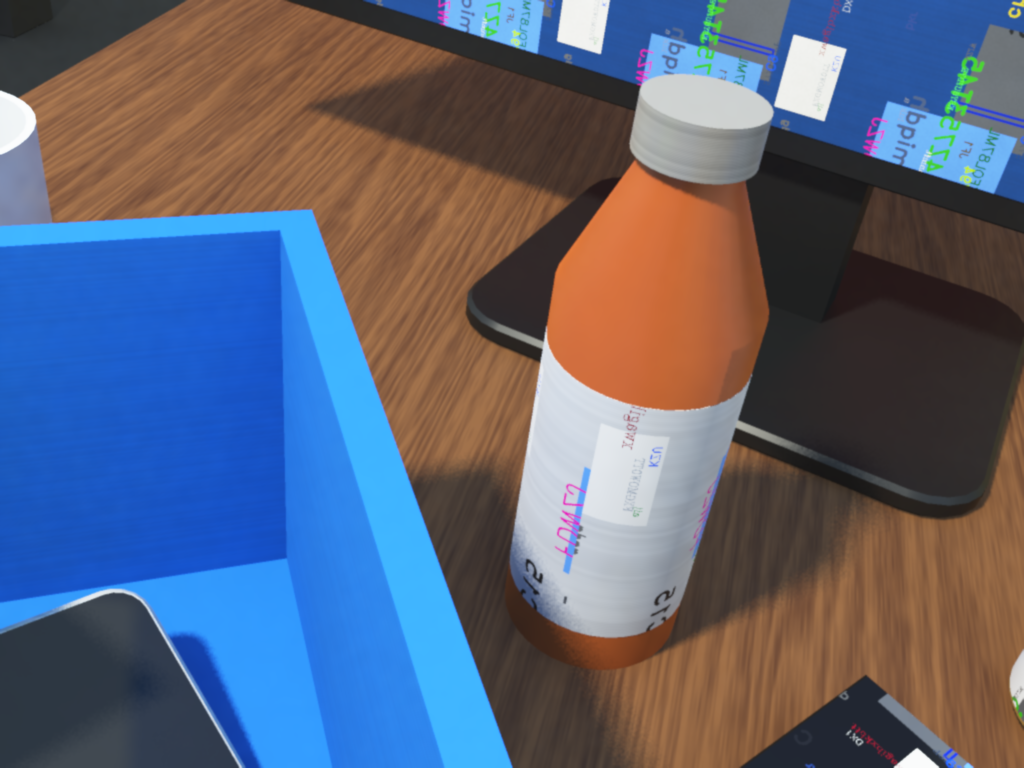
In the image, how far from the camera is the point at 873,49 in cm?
39.1

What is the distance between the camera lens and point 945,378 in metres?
0.444

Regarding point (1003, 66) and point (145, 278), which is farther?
point (1003, 66)

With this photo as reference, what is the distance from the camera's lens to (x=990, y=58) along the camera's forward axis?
0.374m

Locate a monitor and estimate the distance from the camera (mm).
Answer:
[845, 122], 409 mm

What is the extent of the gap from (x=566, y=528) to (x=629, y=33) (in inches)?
9.21

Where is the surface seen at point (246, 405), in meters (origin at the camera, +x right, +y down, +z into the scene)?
(-0.073, 0.006, 0.293)

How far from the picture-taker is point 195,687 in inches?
10.73

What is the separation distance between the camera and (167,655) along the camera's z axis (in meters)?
0.274

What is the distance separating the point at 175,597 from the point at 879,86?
30.4 centimetres

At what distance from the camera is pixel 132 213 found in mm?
495

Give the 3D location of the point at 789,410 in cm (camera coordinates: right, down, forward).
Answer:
(10.7, 1.0, 41.4)

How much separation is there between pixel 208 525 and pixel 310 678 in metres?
0.055

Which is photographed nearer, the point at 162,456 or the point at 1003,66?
the point at 162,456

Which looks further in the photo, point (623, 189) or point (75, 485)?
point (75, 485)

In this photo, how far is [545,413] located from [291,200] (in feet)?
0.935

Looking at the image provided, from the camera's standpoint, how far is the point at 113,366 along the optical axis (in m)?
0.273

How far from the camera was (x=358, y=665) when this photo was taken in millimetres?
218
